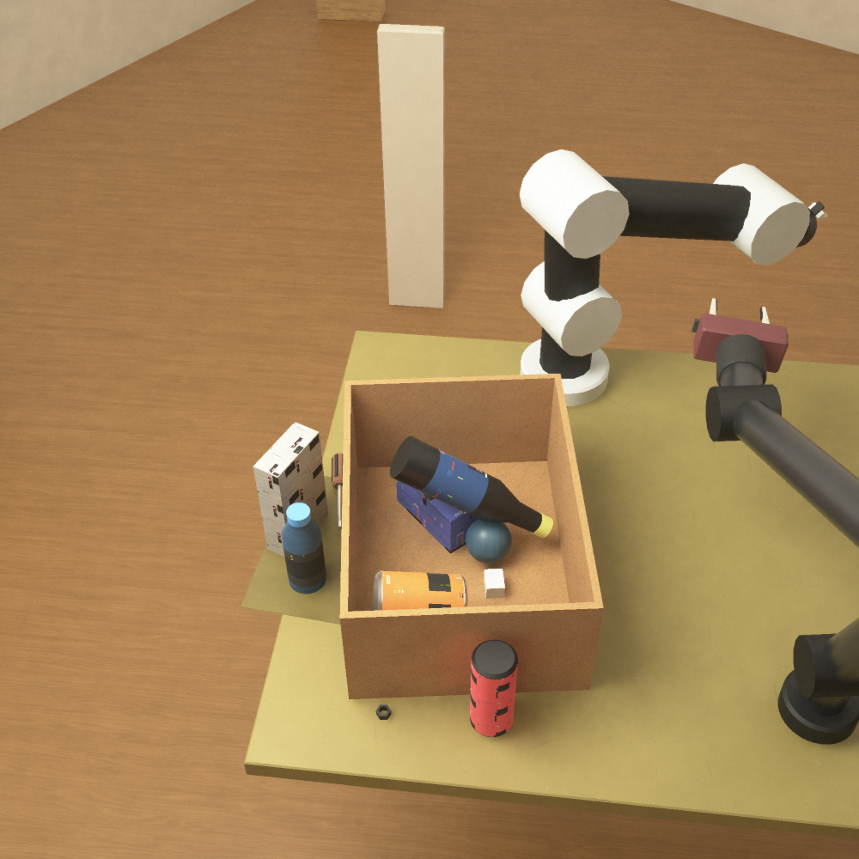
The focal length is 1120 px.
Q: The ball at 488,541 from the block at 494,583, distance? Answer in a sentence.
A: I'd say 6 centimeters.
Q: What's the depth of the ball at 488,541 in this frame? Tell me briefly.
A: Estimated at 149 centimeters.
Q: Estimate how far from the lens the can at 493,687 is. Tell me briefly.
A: 127 centimeters.
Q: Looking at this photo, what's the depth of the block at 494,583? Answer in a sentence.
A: It's roughly 148 centimeters from the lens.
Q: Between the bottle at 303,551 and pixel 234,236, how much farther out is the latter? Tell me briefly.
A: Roughly 193 centimeters farther from the camera.
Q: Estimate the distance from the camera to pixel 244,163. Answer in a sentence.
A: It's about 366 centimeters away.
